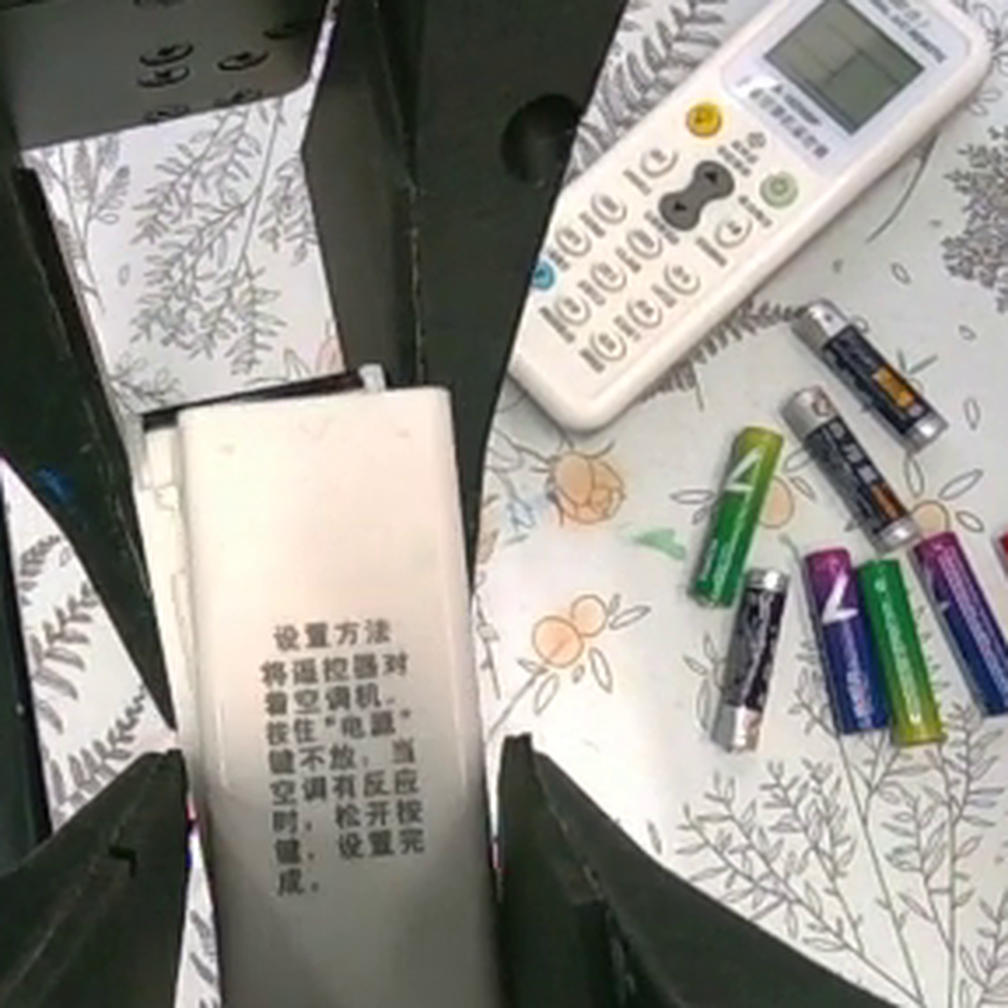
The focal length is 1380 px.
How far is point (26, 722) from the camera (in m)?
0.371
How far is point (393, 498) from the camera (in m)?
0.144
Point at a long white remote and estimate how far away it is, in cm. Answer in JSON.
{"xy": [848, 71], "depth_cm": 31.7}
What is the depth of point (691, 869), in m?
0.324
